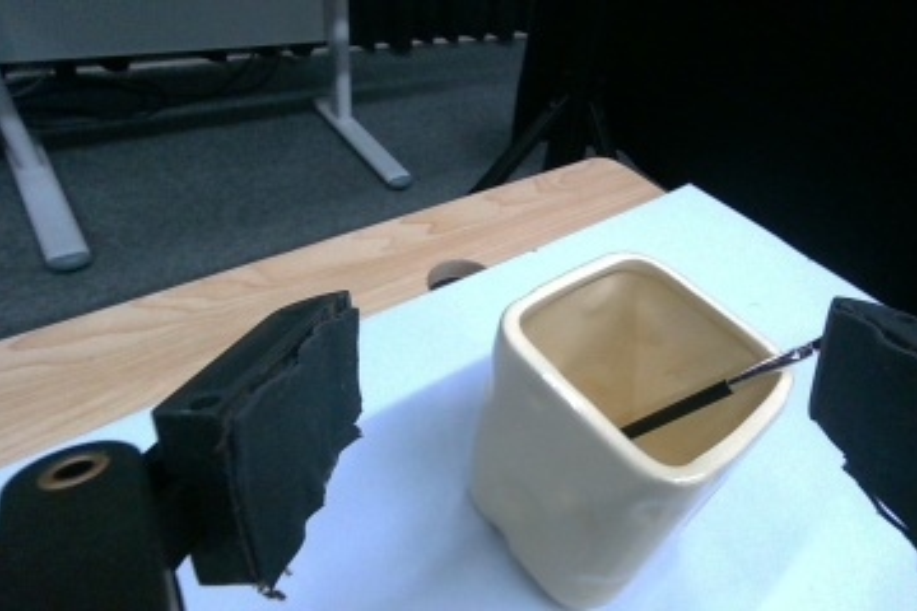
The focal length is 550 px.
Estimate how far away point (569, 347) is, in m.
0.234
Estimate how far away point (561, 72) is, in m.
1.386
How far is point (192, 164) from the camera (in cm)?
141.7
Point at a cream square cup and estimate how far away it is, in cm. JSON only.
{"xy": [615, 342], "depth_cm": 24.4}
